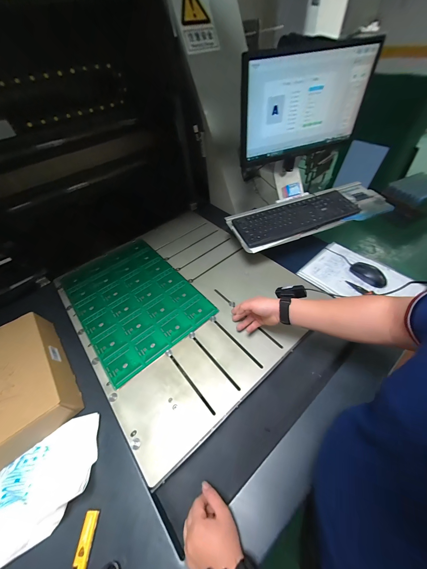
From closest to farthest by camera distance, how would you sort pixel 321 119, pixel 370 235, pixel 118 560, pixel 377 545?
pixel 377 545, pixel 118 560, pixel 321 119, pixel 370 235

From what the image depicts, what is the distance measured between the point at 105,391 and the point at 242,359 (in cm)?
35.2

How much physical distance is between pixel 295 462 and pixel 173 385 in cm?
30.1

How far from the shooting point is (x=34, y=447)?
480mm

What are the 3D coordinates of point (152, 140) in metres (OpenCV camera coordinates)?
(-0.320, -0.761, 1.161)

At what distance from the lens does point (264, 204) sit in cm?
105.6

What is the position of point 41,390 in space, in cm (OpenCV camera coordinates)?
(-38.7, 23.8, 49.4)

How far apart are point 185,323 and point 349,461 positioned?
1.526 feet

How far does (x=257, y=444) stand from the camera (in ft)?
1.53

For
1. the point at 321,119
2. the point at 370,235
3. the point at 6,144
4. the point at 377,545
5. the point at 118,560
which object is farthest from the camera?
the point at 370,235

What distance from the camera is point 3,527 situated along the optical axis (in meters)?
0.39

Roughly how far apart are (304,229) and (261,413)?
561mm

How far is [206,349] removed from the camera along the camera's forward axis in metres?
0.59

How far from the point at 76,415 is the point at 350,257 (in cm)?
92.5

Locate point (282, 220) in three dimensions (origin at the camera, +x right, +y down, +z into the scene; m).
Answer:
(0.233, -0.219, 0.748)

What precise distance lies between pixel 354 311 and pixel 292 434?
292mm

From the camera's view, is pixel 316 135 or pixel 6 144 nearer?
pixel 316 135

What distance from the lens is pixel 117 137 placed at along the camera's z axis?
1077 mm

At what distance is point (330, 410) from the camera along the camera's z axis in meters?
0.48

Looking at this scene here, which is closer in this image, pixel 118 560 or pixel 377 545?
pixel 377 545

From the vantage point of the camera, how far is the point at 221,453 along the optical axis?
1.486 ft

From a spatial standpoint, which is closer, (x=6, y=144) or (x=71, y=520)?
(x=71, y=520)

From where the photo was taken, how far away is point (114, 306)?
713mm
